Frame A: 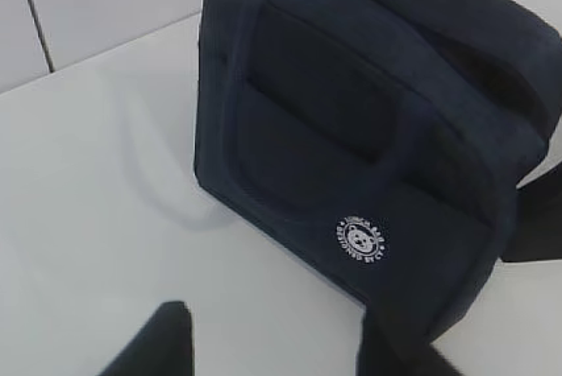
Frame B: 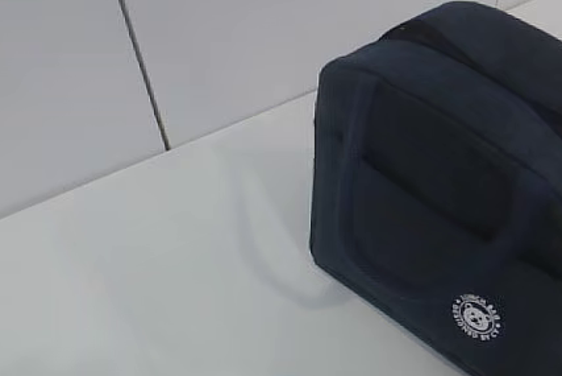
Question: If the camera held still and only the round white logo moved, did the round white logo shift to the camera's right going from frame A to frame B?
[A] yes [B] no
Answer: A

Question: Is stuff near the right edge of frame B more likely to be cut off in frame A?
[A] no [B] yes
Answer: A

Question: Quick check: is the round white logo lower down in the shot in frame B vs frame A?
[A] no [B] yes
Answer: B

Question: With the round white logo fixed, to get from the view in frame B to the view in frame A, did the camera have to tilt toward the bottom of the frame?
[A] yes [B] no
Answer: A

